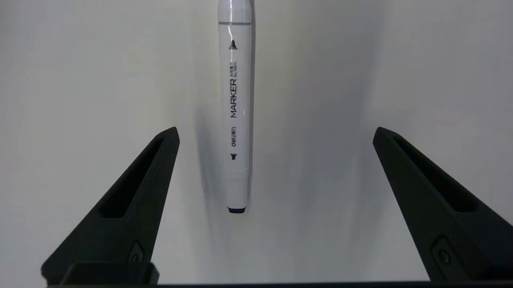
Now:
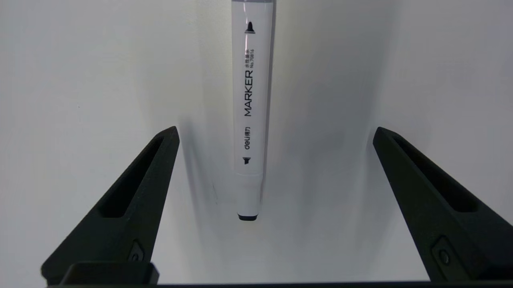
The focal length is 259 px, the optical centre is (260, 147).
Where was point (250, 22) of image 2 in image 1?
[233, 40]
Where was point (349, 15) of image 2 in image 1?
[315, 34]
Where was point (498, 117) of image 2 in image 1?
[447, 117]
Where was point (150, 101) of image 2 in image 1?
[151, 107]
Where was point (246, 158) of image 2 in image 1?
[233, 154]
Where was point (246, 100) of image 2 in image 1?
[231, 103]
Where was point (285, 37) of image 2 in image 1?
[264, 52]
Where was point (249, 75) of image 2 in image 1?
[233, 83]
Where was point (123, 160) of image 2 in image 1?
[126, 160]
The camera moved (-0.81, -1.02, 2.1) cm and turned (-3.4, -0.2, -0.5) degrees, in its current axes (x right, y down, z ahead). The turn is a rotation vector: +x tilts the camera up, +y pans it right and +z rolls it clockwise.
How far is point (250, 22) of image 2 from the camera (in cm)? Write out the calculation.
In image 1: (233, 40)
Lens distortion: small
With the camera's turn undone = (233, 40) rotated by (3.4, 0.2, 0.5) degrees = (234, 21)
Shift in x = 234 - 250 = -16 px
Pixels from centre = 234 - 260 = -26 px
Depth = (focal length * move right - pixels from centre * move ahead) / shift = (259 * (-0.81) - (-26) * 2.1) / (-16) = (-209.79 - (-54.6)) / (-16) = -155.19 / (-16) = 9.7 cm
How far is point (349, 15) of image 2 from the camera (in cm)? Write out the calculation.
In image 1: (315, 34)
Lens distortion: small
With the camera's turn undone = (315, 34) rotated by (3.4, 0.2, 0.5) degrees = (319, 16)
Shift in x = 319 - 349 = -30 px
Pixels from centre = 319 - 260 = 59 px
Depth = (focal length * move right - pixels from centre * move ahead) / shift = (259 * (-0.81) - 59 * 2.1) / (-30) = (-209.79 - 123.9) / (-30) = -333.69 / (-30) = 11.1 cm
